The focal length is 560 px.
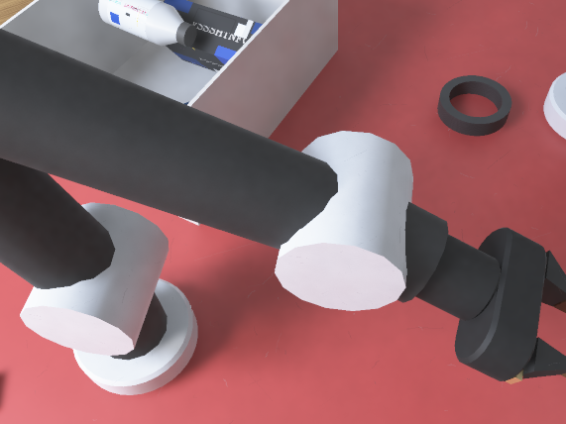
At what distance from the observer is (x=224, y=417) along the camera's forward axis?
0.582 meters

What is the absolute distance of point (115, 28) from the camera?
0.897m

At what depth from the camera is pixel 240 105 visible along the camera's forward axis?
2.349 ft

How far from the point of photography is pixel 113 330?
0.484 m

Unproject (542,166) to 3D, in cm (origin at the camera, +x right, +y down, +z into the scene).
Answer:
(35.7, -6.2, 75.3)

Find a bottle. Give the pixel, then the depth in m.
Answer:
[145, 17], 0.784 m

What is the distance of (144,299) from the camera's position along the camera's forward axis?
0.515 metres

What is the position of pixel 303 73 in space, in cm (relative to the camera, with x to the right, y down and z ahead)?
(3.2, -20.7, 84.9)

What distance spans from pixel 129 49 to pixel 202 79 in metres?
0.140

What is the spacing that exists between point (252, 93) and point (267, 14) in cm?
28.2

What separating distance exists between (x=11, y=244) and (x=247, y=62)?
0.369m

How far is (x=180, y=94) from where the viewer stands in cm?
88.7

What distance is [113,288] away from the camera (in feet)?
1.598

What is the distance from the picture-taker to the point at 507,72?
2.860ft

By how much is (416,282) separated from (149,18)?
0.557m
